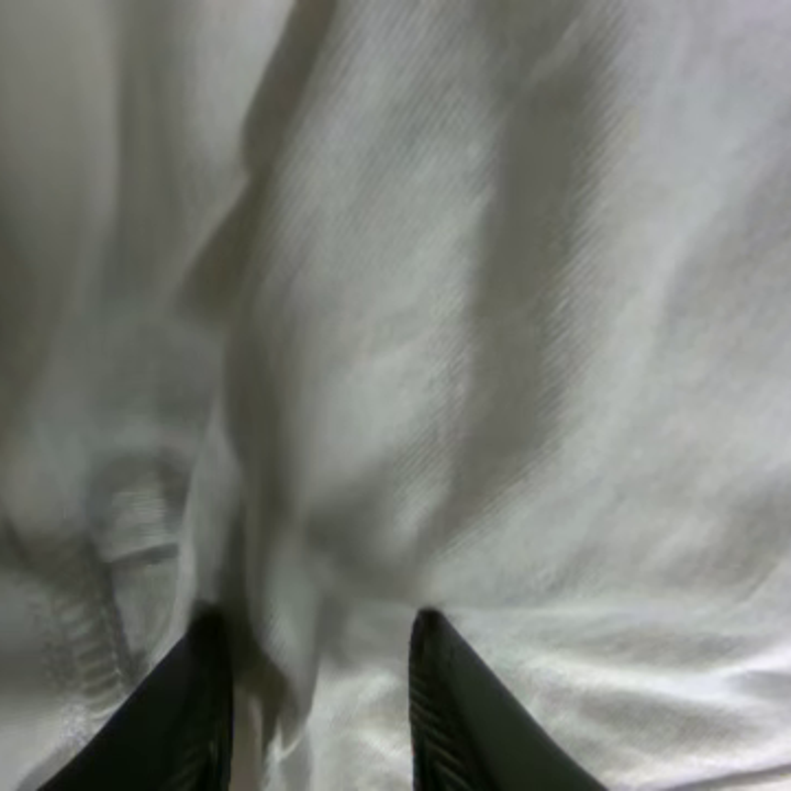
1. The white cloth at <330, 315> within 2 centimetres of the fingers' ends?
no
